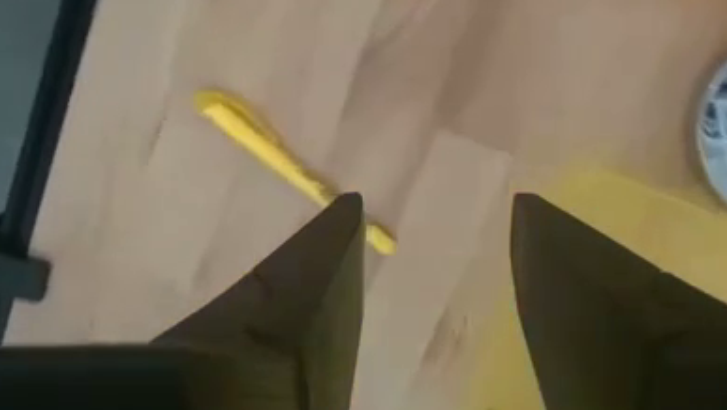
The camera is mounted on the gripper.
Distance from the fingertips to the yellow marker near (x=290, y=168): 0.230 m.
